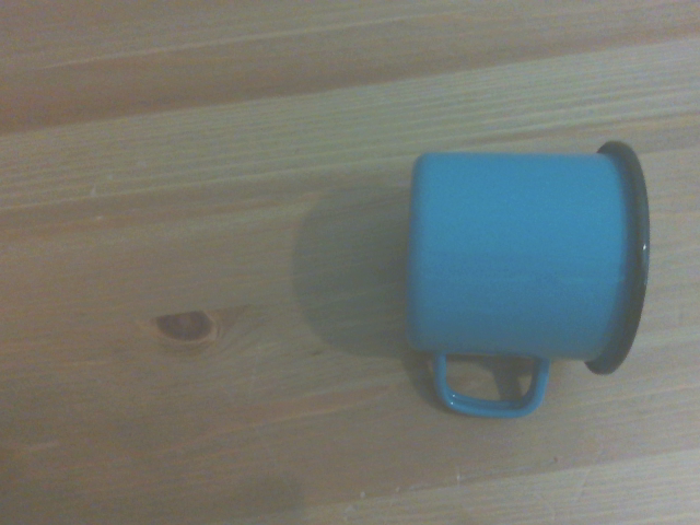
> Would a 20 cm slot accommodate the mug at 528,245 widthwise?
yep
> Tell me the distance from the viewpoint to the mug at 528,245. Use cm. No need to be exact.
about 23 cm
